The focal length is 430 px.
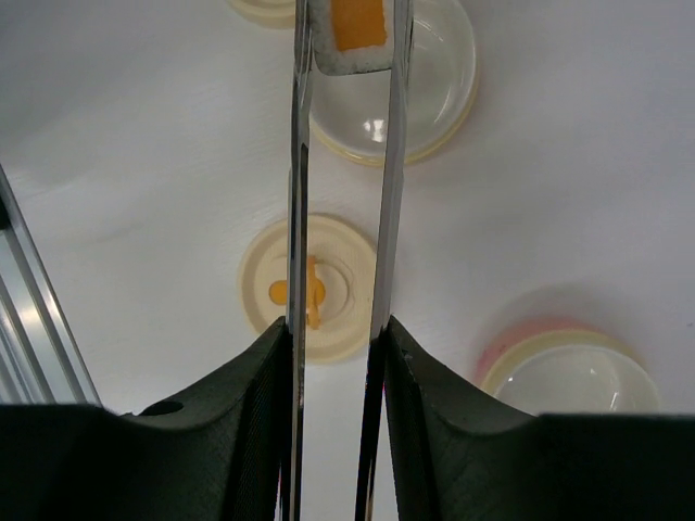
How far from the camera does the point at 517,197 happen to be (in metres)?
0.30

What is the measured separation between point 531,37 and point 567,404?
26.2 cm

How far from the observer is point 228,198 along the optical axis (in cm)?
33.0

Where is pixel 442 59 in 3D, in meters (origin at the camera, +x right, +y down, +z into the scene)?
(0.063, -0.137, 0.281)

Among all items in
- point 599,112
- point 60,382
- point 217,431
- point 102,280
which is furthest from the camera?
point 60,382

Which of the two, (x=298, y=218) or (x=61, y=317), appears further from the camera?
(x=61, y=317)

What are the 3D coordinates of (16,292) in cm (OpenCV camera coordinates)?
(-29.0, 2.5, 36.8)

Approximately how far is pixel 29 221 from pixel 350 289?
10.95 inches

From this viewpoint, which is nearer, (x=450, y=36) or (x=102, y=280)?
(x=450, y=36)

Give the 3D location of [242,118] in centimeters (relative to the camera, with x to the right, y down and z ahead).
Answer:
(-7.8, -10.9, 31.8)

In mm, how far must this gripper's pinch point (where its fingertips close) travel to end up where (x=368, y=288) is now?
169

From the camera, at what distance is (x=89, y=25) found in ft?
1.05

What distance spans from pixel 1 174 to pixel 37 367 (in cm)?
17.1

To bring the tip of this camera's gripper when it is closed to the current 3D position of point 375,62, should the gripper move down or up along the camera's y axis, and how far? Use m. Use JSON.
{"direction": "up", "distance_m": 0.102}

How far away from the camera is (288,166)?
12.59 inches

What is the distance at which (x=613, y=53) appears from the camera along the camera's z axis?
0.28 m

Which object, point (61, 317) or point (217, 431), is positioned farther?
point (61, 317)

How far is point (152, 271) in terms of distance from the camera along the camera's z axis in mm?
349

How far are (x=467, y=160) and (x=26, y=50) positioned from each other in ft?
1.15

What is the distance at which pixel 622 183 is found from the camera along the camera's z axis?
29.4 cm

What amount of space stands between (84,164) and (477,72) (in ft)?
1.02

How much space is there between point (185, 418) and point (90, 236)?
0.34m

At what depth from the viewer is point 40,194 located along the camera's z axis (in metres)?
0.35

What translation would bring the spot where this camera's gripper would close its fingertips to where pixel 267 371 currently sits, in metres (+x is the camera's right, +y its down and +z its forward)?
(-0.014, 0.004, -0.052)

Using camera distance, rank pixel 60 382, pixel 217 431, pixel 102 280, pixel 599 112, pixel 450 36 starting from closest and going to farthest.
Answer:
pixel 217 431 → pixel 450 36 → pixel 599 112 → pixel 102 280 → pixel 60 382

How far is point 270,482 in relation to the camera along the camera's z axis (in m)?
0.10

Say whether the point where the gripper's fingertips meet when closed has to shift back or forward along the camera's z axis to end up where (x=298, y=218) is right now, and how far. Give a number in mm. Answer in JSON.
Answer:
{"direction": "forward", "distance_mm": 172}
